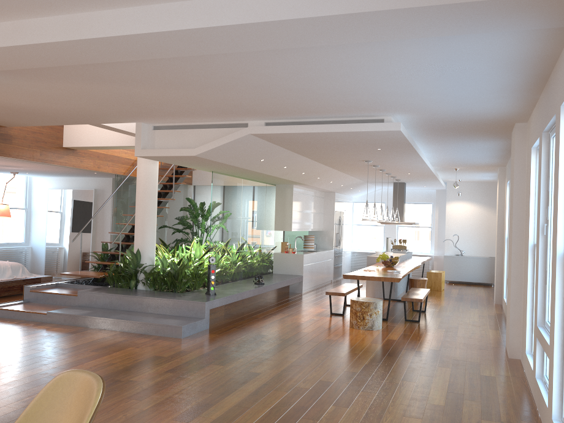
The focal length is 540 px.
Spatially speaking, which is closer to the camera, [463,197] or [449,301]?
[449,301]

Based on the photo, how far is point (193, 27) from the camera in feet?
10.8

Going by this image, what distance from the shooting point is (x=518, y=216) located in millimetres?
6219

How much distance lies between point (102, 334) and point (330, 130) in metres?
3.77

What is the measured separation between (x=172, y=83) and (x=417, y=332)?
15.8 feet

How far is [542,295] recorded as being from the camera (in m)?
4.67

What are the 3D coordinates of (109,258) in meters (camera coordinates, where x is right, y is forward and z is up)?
(-3.01, 9.50, -0.82)

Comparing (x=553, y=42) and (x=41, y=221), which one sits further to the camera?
(x=41, y=221)

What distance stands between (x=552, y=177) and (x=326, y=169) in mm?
5905

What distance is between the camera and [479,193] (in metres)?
14.5

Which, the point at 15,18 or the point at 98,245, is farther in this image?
the point at 98,245

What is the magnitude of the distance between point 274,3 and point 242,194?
6.96 meters

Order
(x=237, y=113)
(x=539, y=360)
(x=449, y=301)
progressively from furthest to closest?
1. (x=449, y=301)
2. (x=237, y=113)
3. (x=539, y=360)

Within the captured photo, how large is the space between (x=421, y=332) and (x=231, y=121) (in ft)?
12.8

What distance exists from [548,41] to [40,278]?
9.47 meters

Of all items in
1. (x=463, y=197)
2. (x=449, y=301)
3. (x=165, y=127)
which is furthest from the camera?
(x=463, y=197)

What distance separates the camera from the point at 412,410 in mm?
4349

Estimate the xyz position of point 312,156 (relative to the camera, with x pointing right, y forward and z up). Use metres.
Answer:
(0.48, 8.61, 0.87)

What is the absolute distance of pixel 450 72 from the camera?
14.1ft

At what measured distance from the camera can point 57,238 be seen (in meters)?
12.7

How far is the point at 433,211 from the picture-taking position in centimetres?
1541

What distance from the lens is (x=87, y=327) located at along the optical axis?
23.5 ft

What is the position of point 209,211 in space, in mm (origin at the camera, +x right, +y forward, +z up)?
(-1519, 11486, 6)
